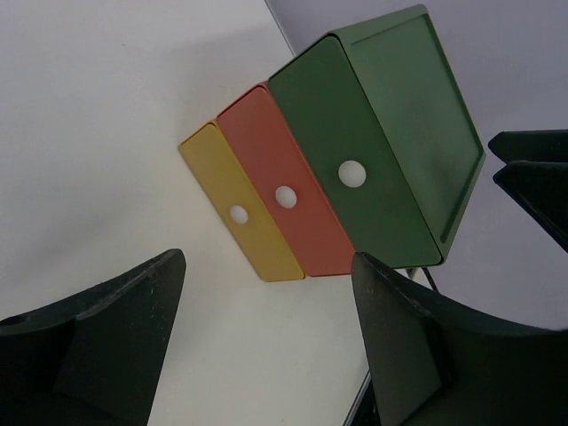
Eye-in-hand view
Q1. Tell me the distance from the camera to the closed drawer box at [382, 151]. I need it in centimeters. Round it. Use a full sentence.
A1. The range from the camera to the closed drawer box at [382, 151] is 25 centimeters.

Q2. Tell me the distance from the camera to the spot at [275, 409]. I need it in centimeters. Round it. Use a full sentence.
A2. The range from the camera to the spot at [275, 409] is 39 centimeters.

Q3. Tell me the distance from the camera to the spot at [226, 87]. I need it in centimeters. Round it. Use a full sentence.
A3. The range from the camera to the spot at [226, 87] is 44 centimeters.

Q4. Tell me the distance from the camera to the spot at [43, 322]. I need it in centimeters. Round it. Use a full sentence.
A4. The range from the camera to the spot at [43, 322] is 7 centimeters.

Q5. Tell me the distance from the camera to the spot at [287, 406]. I need it in centimeters. Round it. Use a full sentence.
A5. The range from the camera to the spot at [287, 406] is 40 centimeters.

Q6. Tell me the distance from the camera to the spot at [497, 152]. I need it in centimeters. Round it. Use a full sentence.
A6. The range from the camera to the spot at [497, 152] is 24 centimeters.

